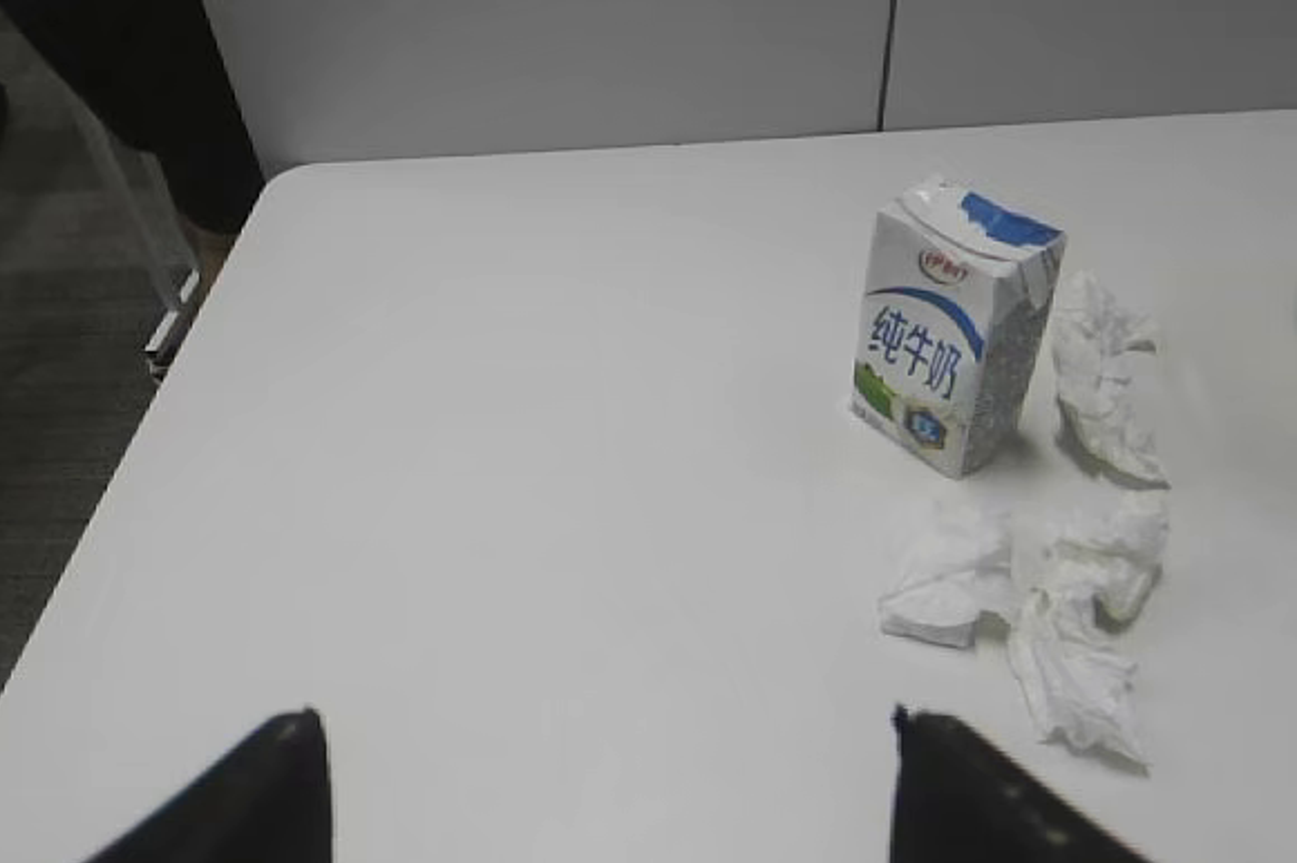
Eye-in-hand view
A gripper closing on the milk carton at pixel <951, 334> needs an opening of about 8 cm.
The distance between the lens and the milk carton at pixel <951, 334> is 45 cm.
